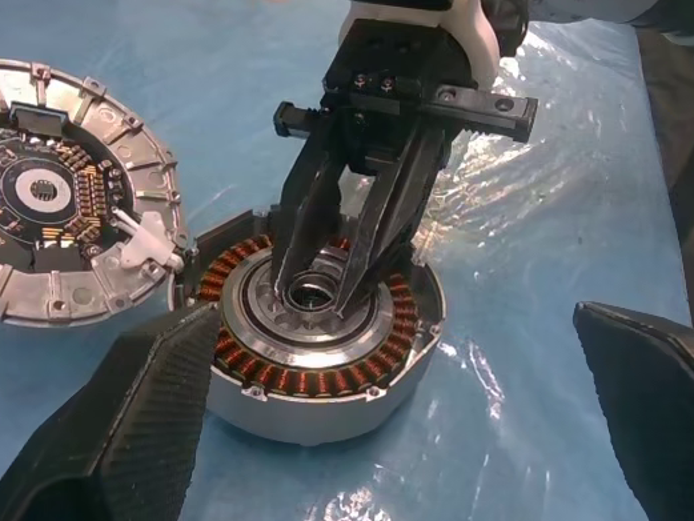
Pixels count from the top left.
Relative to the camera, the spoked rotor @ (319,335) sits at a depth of 167 millimeters.
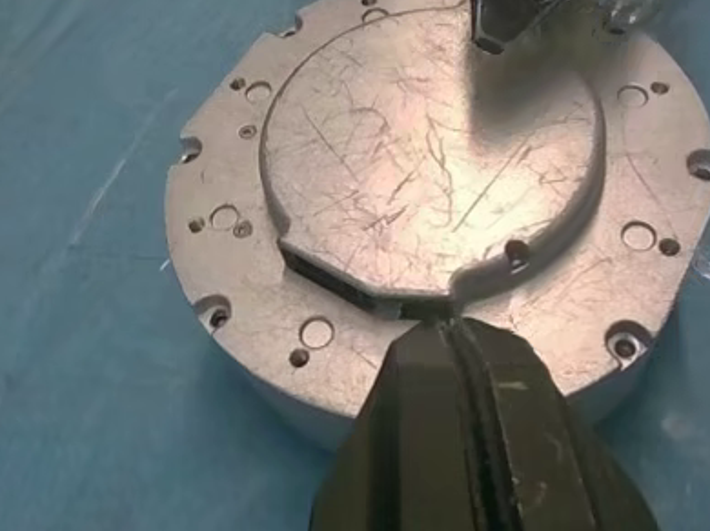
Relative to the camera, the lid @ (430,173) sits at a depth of 118 millimeters.
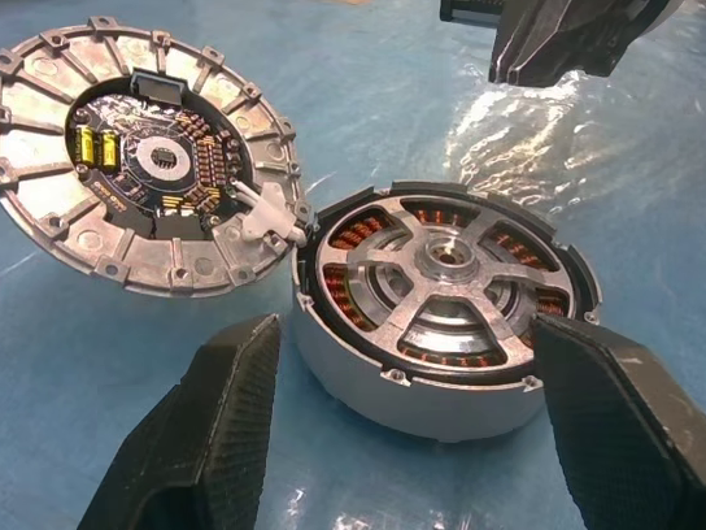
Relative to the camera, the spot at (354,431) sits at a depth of 150 millimeters.
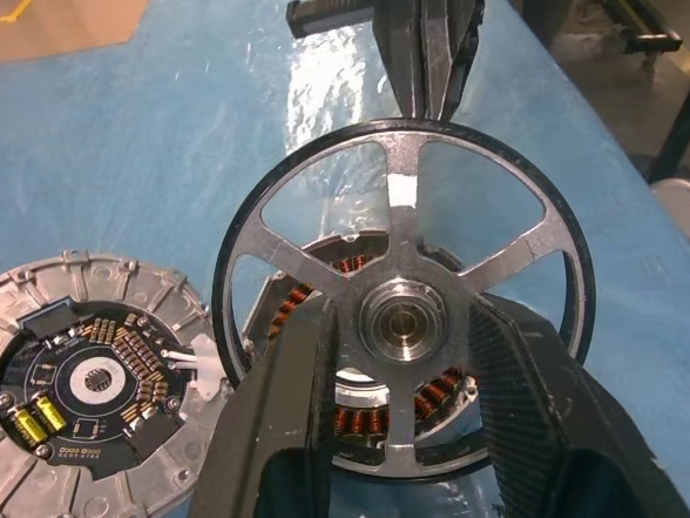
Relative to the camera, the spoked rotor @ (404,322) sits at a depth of 102 millimeters.
